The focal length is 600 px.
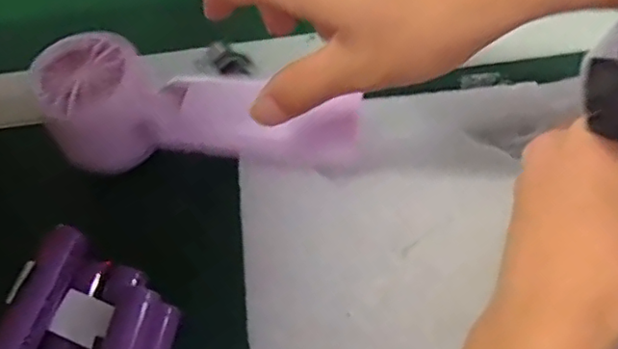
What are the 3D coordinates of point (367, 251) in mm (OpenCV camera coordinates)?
(28, 37, 287)

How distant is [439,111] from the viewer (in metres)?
0.322

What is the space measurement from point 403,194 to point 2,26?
33.2 centimetres

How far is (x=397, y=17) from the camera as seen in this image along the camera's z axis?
0.656 feet

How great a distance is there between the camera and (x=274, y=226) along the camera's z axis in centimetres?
29.1

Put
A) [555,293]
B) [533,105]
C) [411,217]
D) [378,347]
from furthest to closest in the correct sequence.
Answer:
1. [533,105]
2. [411,217]
3. [378,347]
4. [555,293]

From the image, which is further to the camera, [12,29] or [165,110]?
[12,29]

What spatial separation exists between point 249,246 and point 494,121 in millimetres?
147

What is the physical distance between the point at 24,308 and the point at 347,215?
0.153 meters

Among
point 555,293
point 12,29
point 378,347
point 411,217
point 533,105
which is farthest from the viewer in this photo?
point 12,29

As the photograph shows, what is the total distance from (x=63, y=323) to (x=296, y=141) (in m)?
0.138

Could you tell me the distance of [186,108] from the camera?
1.000ft

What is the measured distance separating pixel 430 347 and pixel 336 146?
106mm

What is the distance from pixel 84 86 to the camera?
0.952 feet

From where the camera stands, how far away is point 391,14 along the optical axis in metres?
0.200

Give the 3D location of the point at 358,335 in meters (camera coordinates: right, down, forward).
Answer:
(0.022, 0.072, 0.269)

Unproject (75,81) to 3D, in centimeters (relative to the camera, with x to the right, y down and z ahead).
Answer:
(-11.3, -4.5, 29.0)

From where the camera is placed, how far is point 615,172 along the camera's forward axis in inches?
9.13

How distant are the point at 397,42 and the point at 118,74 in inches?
6.12

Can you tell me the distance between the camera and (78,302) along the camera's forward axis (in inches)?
10.94

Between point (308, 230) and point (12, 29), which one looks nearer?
point (308, 230)

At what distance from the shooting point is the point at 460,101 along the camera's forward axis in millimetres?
327

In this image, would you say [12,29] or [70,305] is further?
[12,29]
